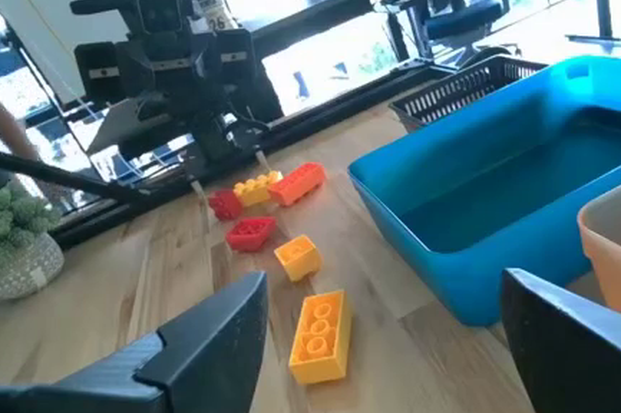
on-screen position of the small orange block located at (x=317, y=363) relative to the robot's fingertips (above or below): below
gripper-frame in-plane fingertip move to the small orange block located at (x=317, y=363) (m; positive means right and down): -0.027, 0.138
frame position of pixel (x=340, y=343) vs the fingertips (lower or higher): lower
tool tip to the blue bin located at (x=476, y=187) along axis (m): 0.326
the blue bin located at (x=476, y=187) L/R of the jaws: right
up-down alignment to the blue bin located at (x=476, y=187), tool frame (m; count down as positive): 0.079
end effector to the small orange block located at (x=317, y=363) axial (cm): 14.5
